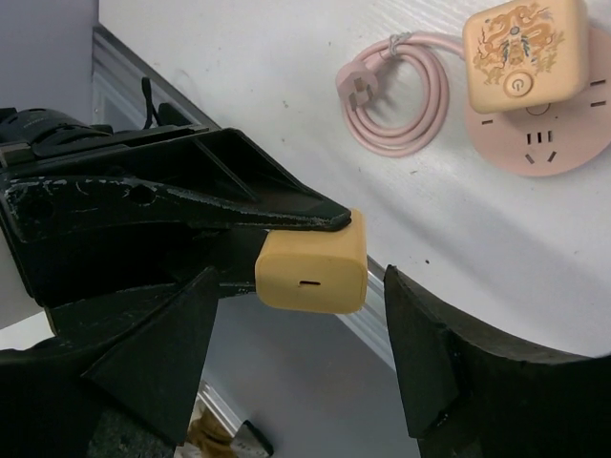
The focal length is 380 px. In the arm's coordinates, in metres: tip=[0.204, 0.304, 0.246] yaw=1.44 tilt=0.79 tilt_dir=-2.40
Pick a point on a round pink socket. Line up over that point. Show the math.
Round pink socket: at (541, 140)
Going straight down, the gripper lands at: (299, 273)
Error right in the image ≈ 0.047 m
Error up in the image ≈ 0.028 m
Image right, in the arm's axes = (cos(yaw), sin(yaw)) = (cos(1.44), sin(1.44)) = (0.130, 0.991)
Image up, in the arm's axes = (-sin(yaw), cos(yaw)) = (-0.991, 0.130)
Move = error right × image right + error up × image up = 0.047 × (0.130, 0.991) + 0.028 × (-0.991, 0.130) = (-0.022, 0.050) m
Target = tip + move = (0.204, 0.304) + (-0.022, 0.050) = (0.182, 0.354) m
Length of the move = √((-0.022)² + 0.050²) = 0.055 m
Lined up before moving (within 0.02 m)? 0.055 ≥ 0.02, so no
